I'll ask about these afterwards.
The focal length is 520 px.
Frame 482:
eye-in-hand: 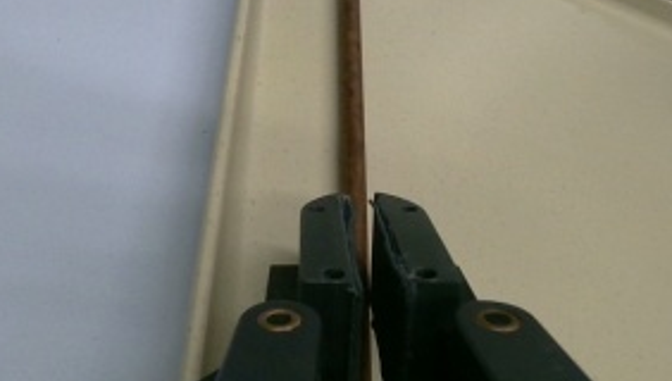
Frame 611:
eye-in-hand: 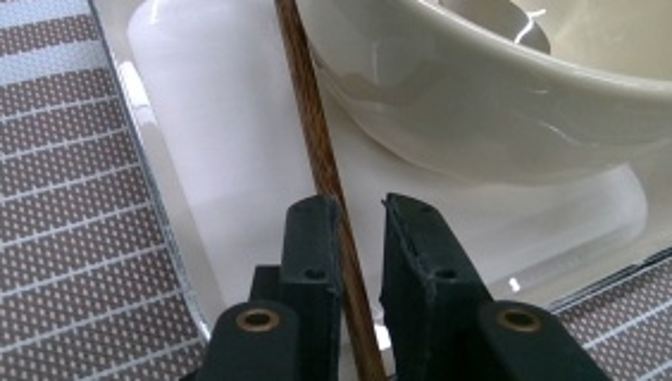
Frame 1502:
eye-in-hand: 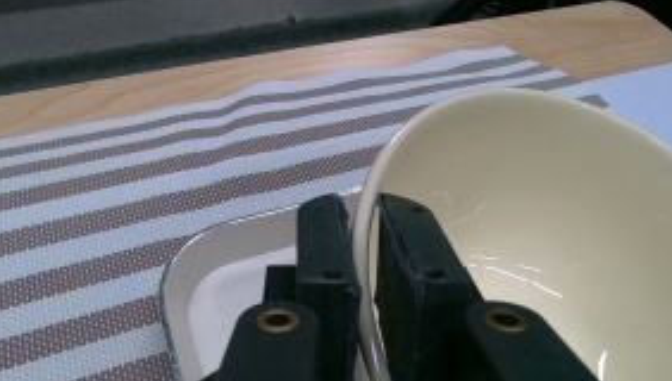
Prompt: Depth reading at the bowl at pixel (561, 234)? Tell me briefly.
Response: Close to 167 mm.

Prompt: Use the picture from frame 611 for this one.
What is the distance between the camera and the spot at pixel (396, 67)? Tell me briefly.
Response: Roughly 102 mm from the viewpoint.

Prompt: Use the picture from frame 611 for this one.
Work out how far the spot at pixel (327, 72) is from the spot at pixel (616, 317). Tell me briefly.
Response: My estimate is 101 mm.

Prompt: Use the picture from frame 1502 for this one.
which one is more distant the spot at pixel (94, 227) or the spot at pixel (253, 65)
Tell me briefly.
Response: It would be the spot at pixel (253, 65).

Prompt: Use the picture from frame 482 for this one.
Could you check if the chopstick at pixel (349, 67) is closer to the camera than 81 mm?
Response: nope

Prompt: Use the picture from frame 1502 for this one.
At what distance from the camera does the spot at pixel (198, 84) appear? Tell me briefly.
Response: Roughly 302 mm from the viewpoint.

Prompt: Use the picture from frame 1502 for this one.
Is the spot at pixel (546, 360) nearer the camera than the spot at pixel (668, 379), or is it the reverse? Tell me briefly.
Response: The spot at pixel (546, 360) is in front.

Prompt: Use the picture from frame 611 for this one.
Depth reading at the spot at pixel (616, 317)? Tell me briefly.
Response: About 142 mm.

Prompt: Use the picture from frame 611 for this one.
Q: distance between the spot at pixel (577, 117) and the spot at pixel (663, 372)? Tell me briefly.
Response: Close to 83 mm.

